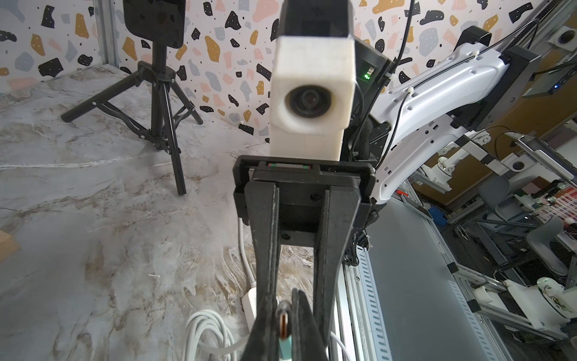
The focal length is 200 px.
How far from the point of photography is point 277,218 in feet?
0.397

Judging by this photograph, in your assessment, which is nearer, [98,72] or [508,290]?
[98,72]

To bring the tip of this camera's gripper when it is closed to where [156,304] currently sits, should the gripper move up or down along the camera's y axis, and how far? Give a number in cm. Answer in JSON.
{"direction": "down", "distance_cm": 10.5}

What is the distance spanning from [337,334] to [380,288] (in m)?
0.196

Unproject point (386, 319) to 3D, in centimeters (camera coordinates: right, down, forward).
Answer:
(23.1, 27.8, 45.7)

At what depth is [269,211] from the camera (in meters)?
0.121

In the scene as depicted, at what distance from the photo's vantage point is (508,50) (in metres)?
0.248

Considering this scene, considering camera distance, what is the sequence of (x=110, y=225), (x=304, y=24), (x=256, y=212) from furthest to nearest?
(x=110, y=225) > (x=256, y=212) > (x=304, y=24)

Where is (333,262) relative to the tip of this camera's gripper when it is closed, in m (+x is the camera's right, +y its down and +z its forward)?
(0.026, -0.013, 0.013)

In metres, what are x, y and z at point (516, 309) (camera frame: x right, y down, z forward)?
(0.758, 0.371, 0.660)

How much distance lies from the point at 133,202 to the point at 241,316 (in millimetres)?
268

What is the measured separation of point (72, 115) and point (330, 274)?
56.0cm

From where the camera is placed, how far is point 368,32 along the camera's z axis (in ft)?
1.853

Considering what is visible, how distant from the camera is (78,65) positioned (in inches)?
21.11

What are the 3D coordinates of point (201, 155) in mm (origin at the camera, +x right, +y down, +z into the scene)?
(-214, -77, 519)

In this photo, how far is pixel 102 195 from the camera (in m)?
0.348

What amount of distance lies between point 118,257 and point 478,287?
988 millimetres

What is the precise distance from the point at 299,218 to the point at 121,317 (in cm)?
28.1

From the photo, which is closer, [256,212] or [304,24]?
[304,24]

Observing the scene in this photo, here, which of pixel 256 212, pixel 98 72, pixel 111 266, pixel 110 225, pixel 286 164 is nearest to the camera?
pixel 256 212

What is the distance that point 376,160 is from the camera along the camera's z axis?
260 millimetres

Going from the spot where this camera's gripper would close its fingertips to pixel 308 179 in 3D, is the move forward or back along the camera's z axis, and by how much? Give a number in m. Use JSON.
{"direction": "forward", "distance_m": 0.038}

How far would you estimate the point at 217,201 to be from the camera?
45.1cm

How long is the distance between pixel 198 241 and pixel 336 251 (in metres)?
0.329

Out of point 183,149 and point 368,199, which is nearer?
point 368,199

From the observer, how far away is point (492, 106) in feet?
0.939

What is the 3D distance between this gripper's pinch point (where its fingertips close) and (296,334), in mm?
28
